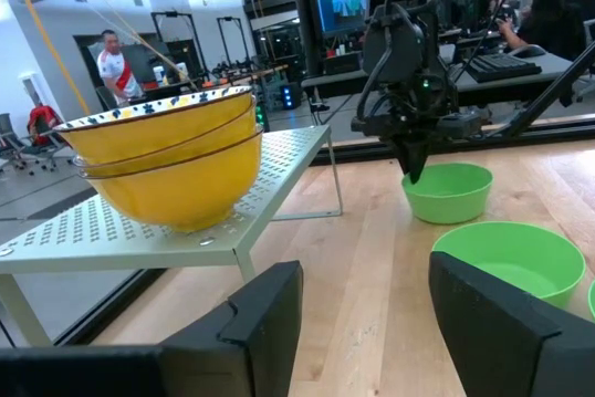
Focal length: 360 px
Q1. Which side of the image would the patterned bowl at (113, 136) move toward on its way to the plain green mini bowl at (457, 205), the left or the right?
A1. right

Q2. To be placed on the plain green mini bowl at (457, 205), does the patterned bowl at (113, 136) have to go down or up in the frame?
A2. down

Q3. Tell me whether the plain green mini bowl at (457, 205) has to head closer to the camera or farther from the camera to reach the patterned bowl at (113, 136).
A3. closer

